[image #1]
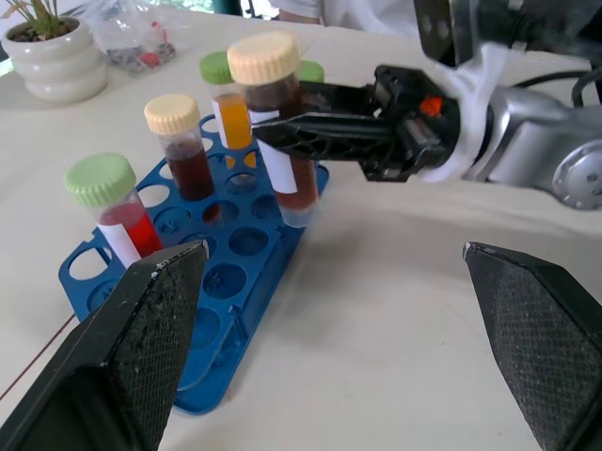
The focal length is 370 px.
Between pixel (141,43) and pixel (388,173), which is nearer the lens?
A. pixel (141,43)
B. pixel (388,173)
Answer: B
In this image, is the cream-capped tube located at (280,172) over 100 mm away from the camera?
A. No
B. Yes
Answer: B
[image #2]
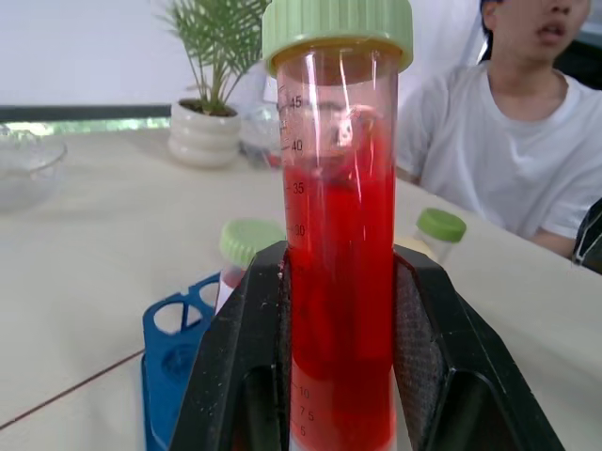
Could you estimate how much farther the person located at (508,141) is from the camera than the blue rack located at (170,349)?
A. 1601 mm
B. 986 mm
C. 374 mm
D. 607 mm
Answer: D
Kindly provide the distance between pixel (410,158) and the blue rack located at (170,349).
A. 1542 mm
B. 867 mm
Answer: B
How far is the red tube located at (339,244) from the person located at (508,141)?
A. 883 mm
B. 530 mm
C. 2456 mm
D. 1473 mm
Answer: A
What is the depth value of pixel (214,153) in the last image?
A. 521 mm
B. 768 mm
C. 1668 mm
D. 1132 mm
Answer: A
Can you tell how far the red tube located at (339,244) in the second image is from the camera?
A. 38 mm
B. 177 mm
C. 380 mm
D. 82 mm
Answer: D
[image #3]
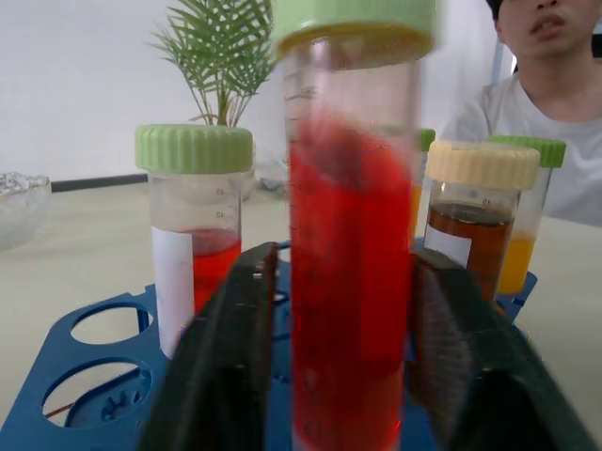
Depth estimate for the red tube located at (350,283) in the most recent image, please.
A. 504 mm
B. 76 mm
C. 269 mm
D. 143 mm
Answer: B
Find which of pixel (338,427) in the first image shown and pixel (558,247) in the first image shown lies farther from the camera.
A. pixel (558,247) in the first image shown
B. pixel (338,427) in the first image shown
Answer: A
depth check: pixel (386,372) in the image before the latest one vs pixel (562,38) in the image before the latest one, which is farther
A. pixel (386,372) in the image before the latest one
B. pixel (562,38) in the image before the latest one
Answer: B
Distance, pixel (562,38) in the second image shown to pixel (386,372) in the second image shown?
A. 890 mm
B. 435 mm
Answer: A
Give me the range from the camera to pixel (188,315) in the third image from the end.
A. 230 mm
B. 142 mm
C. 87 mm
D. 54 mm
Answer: C
